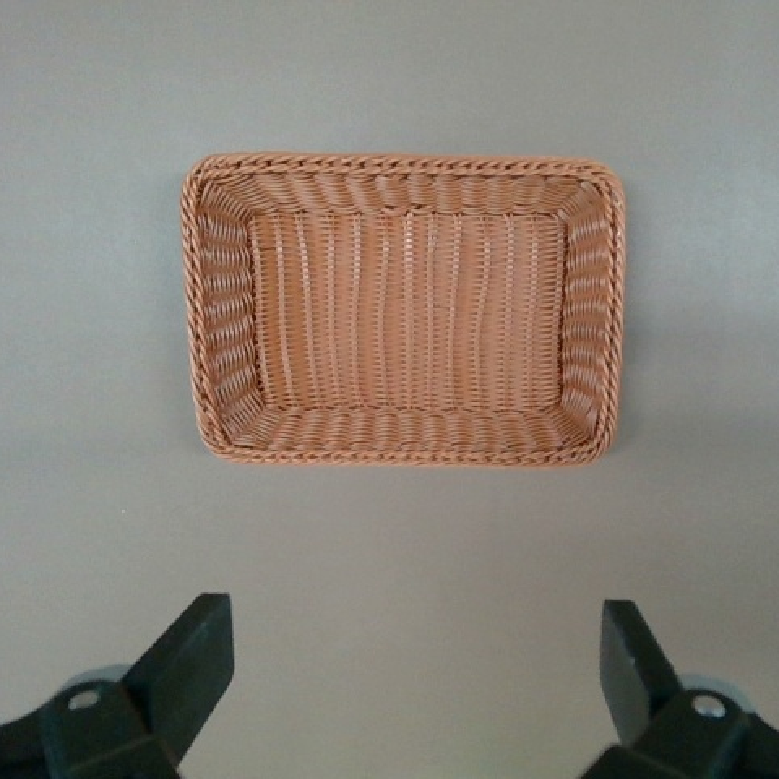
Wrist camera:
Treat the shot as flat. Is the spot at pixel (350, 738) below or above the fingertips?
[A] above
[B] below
B
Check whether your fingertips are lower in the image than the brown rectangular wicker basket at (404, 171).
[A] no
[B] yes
B
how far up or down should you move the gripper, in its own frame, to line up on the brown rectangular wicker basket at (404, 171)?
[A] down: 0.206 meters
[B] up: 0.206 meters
B
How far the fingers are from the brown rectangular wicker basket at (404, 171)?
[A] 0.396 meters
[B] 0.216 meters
A
